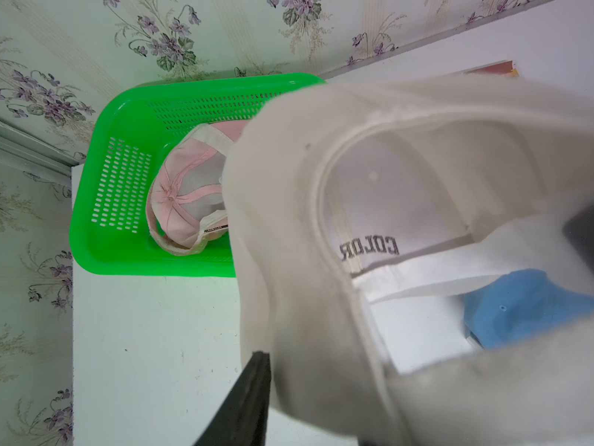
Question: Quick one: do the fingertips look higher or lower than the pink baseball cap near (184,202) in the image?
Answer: lower

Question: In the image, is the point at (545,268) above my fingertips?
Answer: yes

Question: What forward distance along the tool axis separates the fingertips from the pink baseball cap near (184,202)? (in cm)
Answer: approx. 31.6 cm

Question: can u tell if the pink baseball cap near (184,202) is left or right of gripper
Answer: left

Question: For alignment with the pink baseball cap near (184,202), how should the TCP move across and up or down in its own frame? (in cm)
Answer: left by 20.9 cm, down by 7.2 cm

